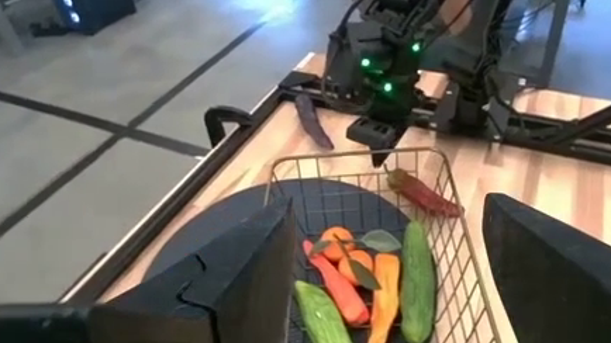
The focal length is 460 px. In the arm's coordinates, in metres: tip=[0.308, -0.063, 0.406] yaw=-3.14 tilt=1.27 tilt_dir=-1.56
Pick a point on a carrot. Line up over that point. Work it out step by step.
Carrot: at (349, 302)
Where the gripper would land: below the picture
Gap right in the picture ≈ -0.018 m
Gap up in the picture ≈ 0.224 m
Picture right, in the arm's axes = (cos(yaw), sin(yaw)) = (cos(-3.14), sin(-3.14)) = (-1.000, -0.002)
Picture up, in the arm's axes = (-sin(yaw), cos(yaw)) = (0.002, -1.000)
Move = gap right × picture right + gap up × picture up = -0.018 × (-1.000, -0.002) + 0.224 × (0.002, -1.000) = (0.018, -0.224) m
Goal = tip + move = (0.308, -0.063) + (0.018, -0.224) = (0.326, -0.287) m
Distance to move = √(0.018² + (-0.224)²) = 0.225 m
Lined up to begin with (within 0.02 m)? 0.225 ≥ 0.02, so no
